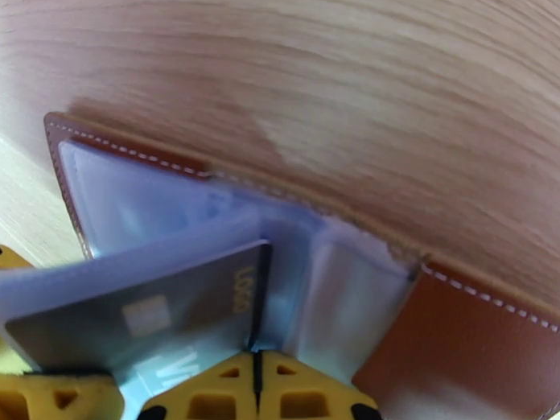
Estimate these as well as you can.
**Which way should I slide the crop box to centre the wallet, left or right?
a) left b) right**
b

**Which should a helper touch first if told to work through the objects from right to left in this photo, the wallet or the dark grey credit card @ (203,308)?
a) the dark grey credit card b) the wallet**
b

